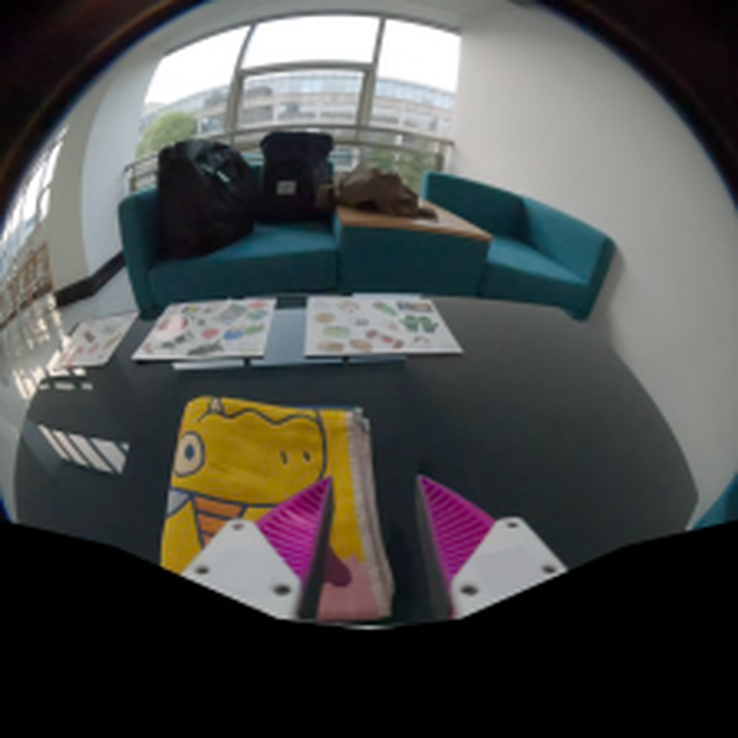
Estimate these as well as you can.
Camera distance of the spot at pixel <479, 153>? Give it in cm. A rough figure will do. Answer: About 162 centimeters.
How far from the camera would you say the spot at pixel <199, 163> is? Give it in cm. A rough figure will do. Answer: About 55 centimeters.
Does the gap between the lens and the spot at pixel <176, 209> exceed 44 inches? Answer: No.
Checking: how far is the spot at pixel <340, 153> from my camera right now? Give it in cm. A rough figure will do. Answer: About 204 centimeters.
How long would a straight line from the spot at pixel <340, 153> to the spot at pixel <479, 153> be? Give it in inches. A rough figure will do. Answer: About 48 inches.
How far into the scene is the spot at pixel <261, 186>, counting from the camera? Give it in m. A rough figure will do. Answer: About 0.92 meters.
